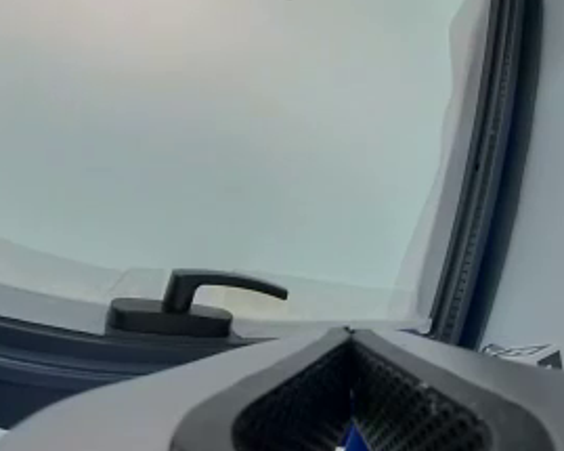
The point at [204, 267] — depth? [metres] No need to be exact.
0.34 metres, roughly.
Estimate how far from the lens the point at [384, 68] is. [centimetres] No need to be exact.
Close to 38 centimetres.
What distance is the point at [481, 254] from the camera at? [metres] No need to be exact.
Depth: 0.43 metres.
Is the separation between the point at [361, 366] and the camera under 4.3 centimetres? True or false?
False.
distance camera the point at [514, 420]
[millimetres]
It's 52 millimetres away.
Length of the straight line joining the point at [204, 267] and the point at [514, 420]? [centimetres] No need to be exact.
32 centimetres or so.
